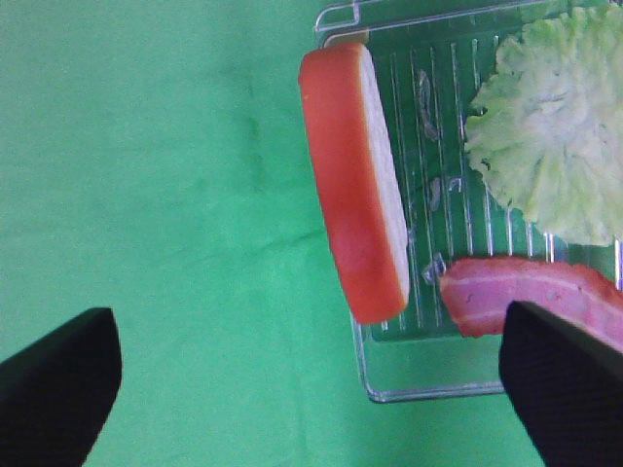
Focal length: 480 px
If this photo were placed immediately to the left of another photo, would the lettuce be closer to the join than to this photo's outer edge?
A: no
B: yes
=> B
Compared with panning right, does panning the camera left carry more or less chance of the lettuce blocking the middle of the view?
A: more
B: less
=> B
